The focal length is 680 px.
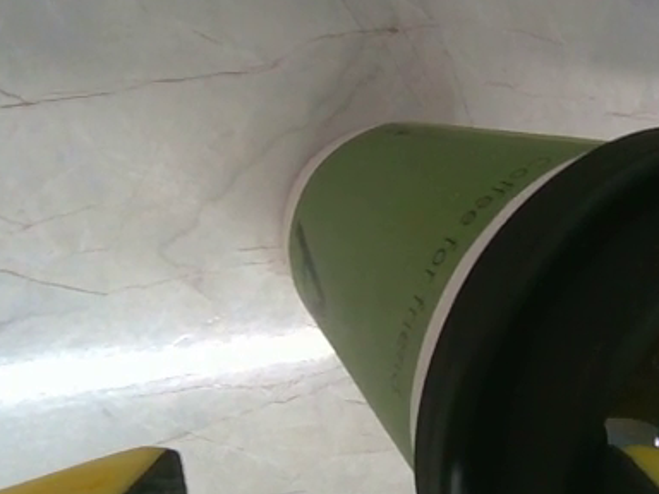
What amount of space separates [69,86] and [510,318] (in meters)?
0.120

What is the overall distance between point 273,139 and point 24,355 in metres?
0.084

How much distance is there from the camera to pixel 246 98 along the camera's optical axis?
177 mm

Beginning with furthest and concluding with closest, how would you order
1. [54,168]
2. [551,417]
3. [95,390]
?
[95,390] > [54,168] > [551,417]

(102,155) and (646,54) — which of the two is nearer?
(102,155)

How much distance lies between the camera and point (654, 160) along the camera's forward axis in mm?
92

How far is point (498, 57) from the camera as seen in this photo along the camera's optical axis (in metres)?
0.203

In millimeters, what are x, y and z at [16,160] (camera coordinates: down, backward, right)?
(-20, -162, -72)

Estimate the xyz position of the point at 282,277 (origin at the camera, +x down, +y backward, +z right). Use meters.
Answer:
(0.009, -0.197, -0.013)

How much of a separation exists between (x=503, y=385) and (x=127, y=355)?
123 mm

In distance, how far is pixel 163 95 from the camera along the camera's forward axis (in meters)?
0.169

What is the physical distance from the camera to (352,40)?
0.602ft

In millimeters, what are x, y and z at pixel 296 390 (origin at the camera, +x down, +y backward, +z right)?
(44, -212, -10)

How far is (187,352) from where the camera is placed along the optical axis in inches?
7.62

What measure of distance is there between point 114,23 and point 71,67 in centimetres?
1.4

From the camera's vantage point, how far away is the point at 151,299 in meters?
0.185

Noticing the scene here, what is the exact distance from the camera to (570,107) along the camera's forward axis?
0.720 ft

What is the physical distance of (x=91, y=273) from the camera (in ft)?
0.579

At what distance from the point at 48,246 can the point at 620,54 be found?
0.187 metres

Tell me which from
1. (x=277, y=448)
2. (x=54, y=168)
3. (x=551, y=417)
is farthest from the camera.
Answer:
(x=277, y=448)

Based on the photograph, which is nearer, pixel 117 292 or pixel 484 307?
pixel 484 307

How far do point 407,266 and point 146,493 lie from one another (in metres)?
0.053

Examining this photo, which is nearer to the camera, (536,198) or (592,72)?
(536,198)
